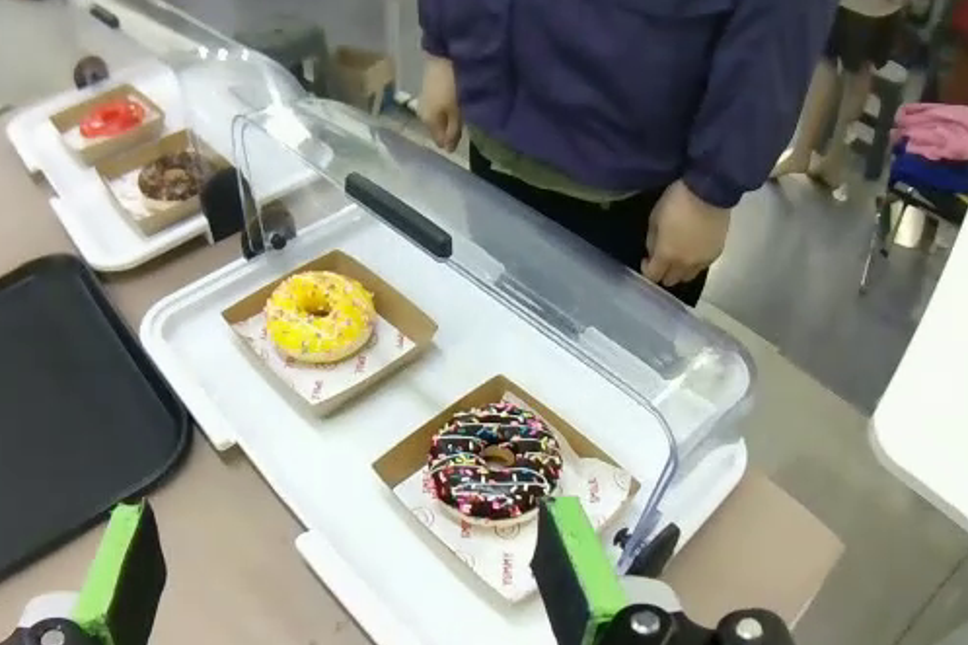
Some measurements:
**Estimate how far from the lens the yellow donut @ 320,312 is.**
~60.6 centimetres

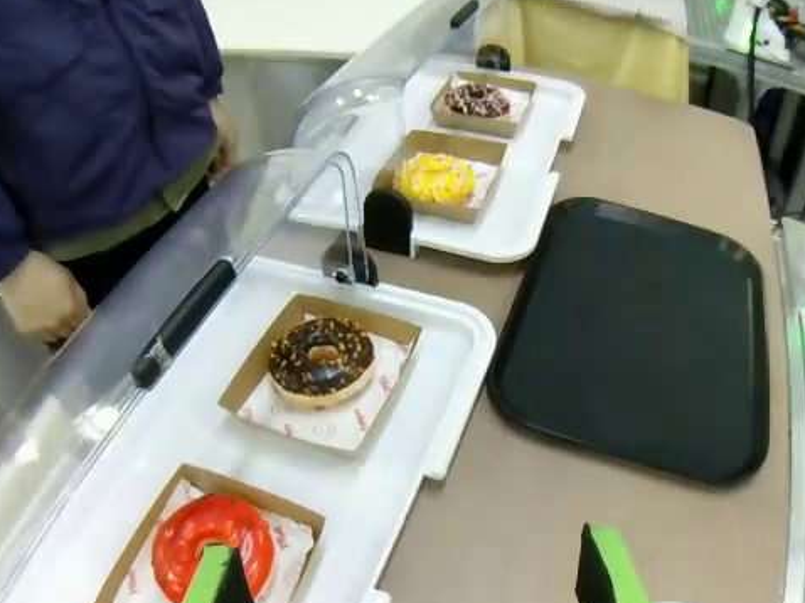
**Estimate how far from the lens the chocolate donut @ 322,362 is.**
~52.2 centimetres

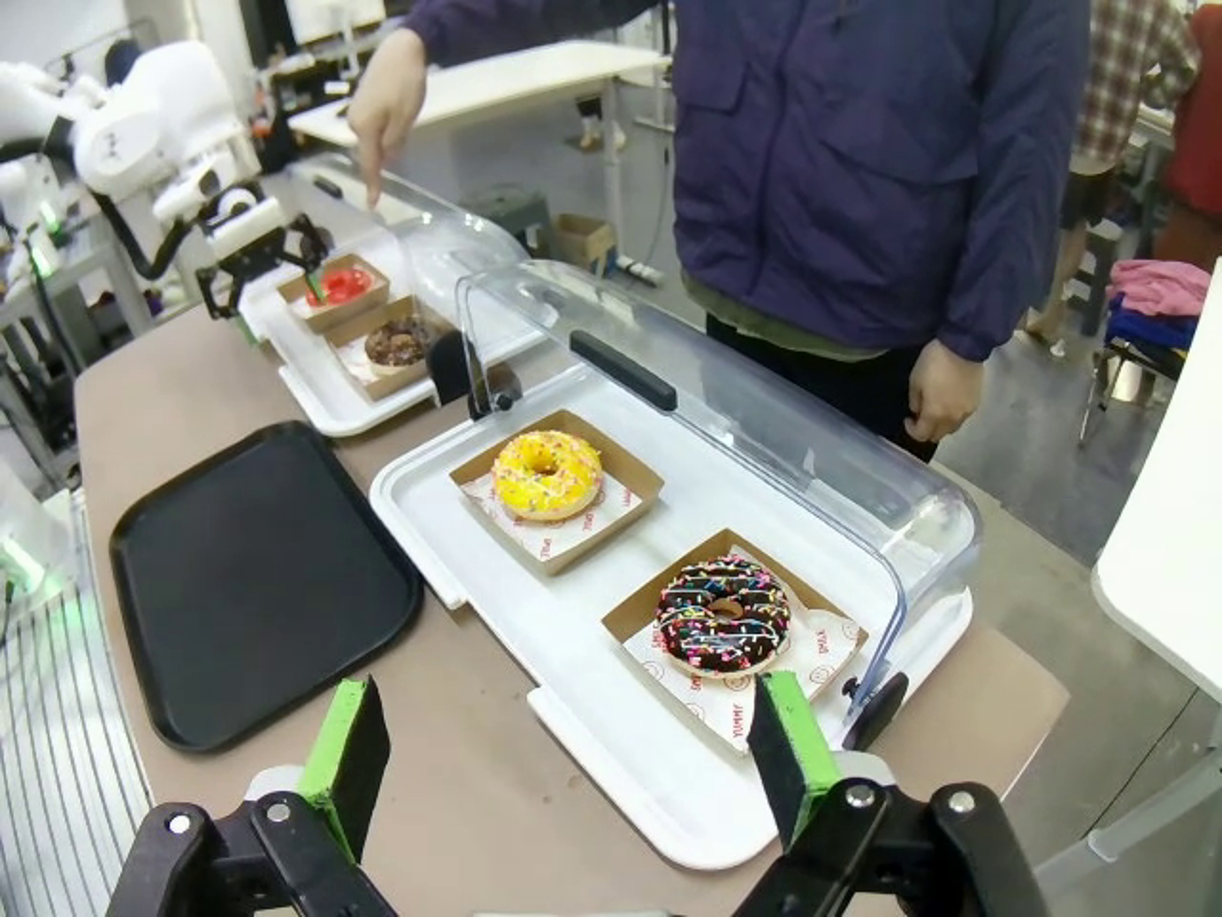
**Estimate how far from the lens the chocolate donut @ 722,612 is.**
~46.6 centimetres

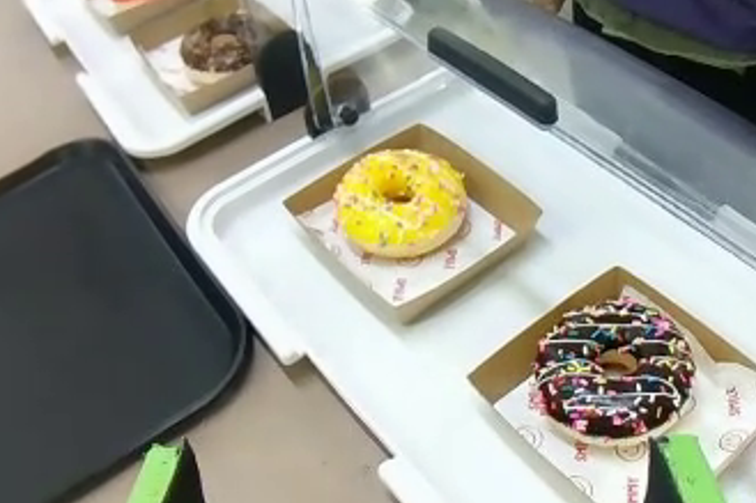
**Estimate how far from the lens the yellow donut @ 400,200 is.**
~60.2 centimetres

